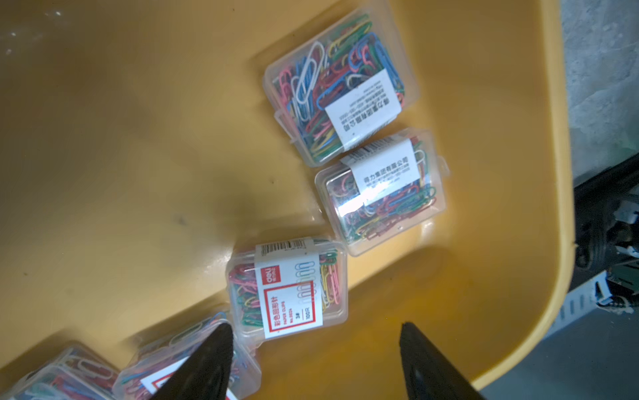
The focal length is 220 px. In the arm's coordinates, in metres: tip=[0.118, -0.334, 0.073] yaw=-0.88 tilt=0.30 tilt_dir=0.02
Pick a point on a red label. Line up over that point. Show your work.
Red label: pixel (287, 287)
Where the gripper would land: (304, 285)
Gap right in the image ≈ -0.011 m
Gap up in the image ≈ 0.000 m
Image right, in the arm's axes = (cos(yaw), sin(yaw)) = (cos(-0.88), sin(-0.88)) = (0.637, -0.771)
Image up, in the arm's axes = (-sin(yaw), cos(yaw)) = (0.771, 0.637)
Move = gap right × image right + gap up × image up = -0.011 × (0.637, -0.771) + 0.000 × (0.771, 0.637) = (-0.007, 0.008) m
Goal = tip + move = (0.118, -0.334) + (-0.007, 0.008) = (0.111, -0.326) m
Distance to move = √((-0.007)² + 0.008²) = 0.011 m
Lined up to begin with (within 0.02 m)? 0.011 < 0.02, so yes
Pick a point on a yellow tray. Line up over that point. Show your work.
Yellow tray: pixel (138, 139)
Where the gripper would land: (304, 285)
Gap right in the image ≈ -0.085 m
Gap up in the image ≈ 0.076 m
Image right, in the arm's axes = (cos(yaw), sin(yaw)) = (cos(-0.88), sin(-0.88)) = (0.637, -0.771)
Image up, in the arm's axes = (-sin(yaw), cos(yaw)) = (0.771, 0.637)
Move = gap right × image right + gap up × image up = -0.085 × (0.637, -0.771) + 0.076 × (0.771, 0.637) = (0.004, 0.114) m
Goal = tip + move = (0.118, -0.334) + (0.004, 0.114) = (0.122, -0.220) m
Distance to move = √(0.004² + 0.114²) = 0.114 m
Lined up to begin with (within 0.02 m)? 0.114 ≥ 0.02, so no
